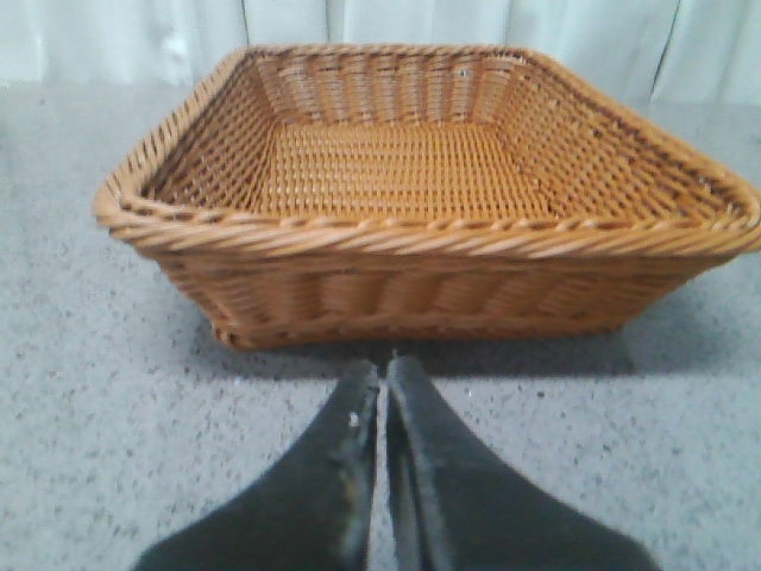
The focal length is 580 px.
Prompt: Does the brown wicker basket at (428, 280) appear on the left or right relative to the tool tip?
Response: Right

